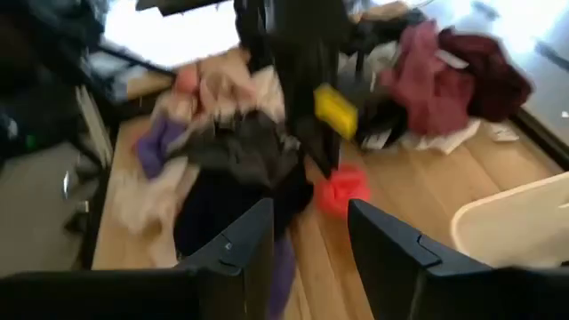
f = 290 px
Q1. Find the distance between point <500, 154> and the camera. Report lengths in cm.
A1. 44.6 centimetres

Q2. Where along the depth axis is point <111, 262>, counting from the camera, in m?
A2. 0.445 metres

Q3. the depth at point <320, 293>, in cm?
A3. 37.2 centimetres

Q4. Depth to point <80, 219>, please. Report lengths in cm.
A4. 143.3 centimetres

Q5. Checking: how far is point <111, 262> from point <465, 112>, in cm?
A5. 60.5 centimetres

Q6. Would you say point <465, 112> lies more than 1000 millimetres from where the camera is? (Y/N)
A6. N

